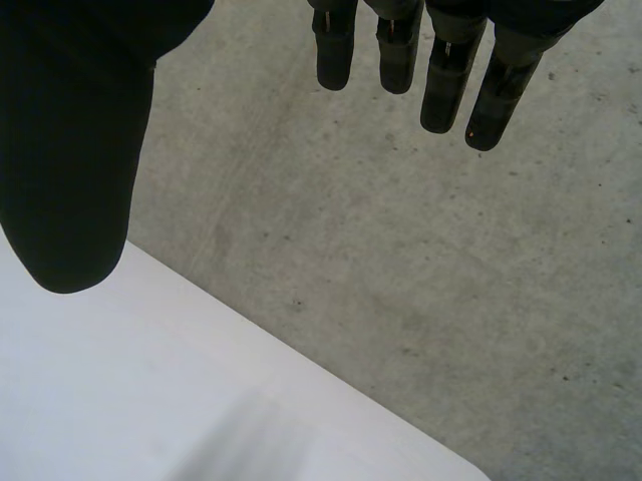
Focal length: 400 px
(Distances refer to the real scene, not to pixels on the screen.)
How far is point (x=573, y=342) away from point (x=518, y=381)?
My estimate is 106 mm.

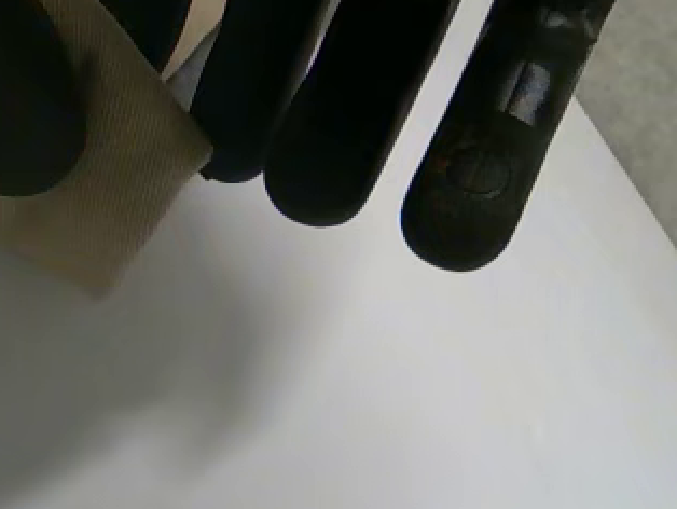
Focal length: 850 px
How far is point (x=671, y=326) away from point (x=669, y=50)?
My estimate is 202 mm.

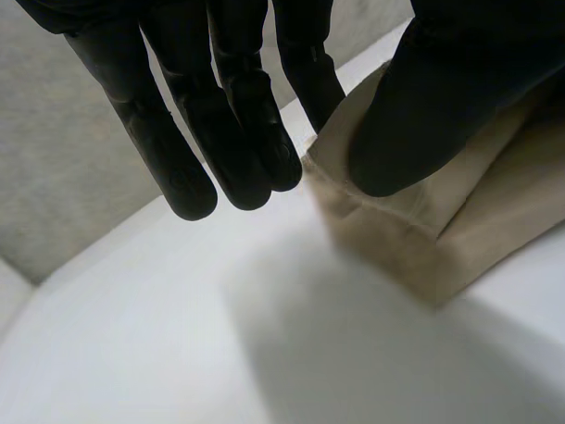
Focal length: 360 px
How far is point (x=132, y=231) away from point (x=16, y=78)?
My estimate is 293 mm.

